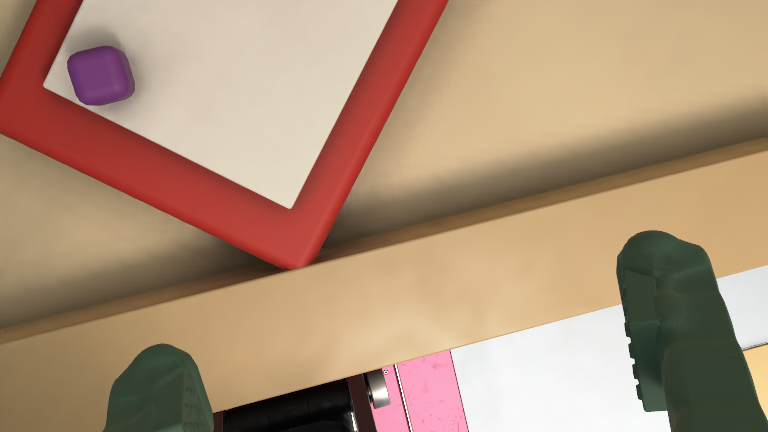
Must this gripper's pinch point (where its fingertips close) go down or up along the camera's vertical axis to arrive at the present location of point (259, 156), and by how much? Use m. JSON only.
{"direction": "up", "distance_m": 0.064}

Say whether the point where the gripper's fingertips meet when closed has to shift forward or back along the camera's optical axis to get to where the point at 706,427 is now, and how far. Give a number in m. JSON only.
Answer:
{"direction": "back", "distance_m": 0.075}

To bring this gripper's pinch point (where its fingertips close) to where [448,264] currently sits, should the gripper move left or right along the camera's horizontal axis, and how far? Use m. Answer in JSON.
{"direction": "right", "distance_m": 0.037}

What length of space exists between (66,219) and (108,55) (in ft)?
0.491

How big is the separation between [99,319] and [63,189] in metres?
0.097

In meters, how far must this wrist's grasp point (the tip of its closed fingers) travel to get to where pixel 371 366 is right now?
0.323

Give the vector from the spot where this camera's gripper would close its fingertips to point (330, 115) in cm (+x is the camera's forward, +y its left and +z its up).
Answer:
(27.4, 3.8, 8.9)

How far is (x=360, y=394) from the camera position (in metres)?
0.920

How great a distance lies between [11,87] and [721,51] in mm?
480

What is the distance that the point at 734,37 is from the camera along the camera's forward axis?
21.09 inches

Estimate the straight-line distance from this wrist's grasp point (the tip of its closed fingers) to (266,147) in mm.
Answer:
291

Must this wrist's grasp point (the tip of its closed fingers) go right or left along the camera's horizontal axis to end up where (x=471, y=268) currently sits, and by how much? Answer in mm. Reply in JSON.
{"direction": "right", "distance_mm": 52}

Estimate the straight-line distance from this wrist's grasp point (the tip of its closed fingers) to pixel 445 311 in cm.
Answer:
31.9

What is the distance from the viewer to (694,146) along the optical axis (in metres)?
0.544

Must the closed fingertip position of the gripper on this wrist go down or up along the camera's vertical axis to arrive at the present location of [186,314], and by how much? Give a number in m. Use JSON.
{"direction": "down", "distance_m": 0.035}

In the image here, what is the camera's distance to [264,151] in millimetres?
443

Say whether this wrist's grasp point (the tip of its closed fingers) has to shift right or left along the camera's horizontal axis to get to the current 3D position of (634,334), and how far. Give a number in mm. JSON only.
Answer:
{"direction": "right", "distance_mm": 38}

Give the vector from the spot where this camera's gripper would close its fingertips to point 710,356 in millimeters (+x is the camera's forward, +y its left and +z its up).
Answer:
(-58, -45, 6)

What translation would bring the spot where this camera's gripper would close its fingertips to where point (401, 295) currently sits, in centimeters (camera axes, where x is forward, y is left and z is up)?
(31.0, -0.6, -2.4)

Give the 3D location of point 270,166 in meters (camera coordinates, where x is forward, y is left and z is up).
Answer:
(0.445, 0.069, 0.030)
